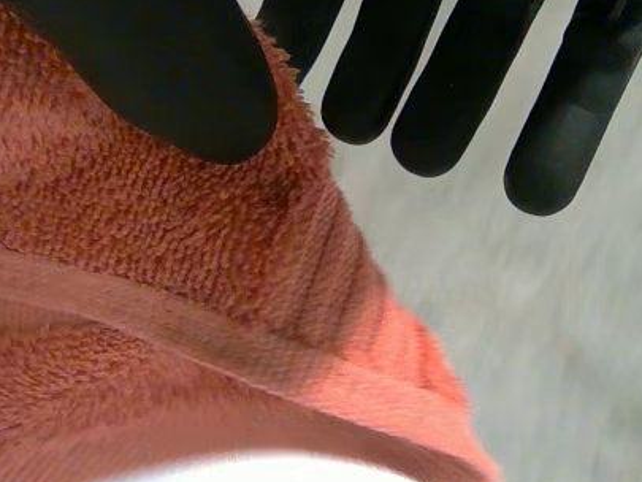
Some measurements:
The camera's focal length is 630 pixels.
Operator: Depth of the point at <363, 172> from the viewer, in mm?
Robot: roughly 627 millimeters
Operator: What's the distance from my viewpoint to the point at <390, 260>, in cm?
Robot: roughly 62.4 centimeters
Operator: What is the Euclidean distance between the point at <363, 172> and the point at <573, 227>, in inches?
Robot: roughly 8.1 inches
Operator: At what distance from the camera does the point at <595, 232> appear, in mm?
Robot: roughly 553 millimeters
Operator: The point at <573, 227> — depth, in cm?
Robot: roughly 56.0 centimeters
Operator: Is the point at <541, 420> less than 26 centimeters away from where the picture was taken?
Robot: nope
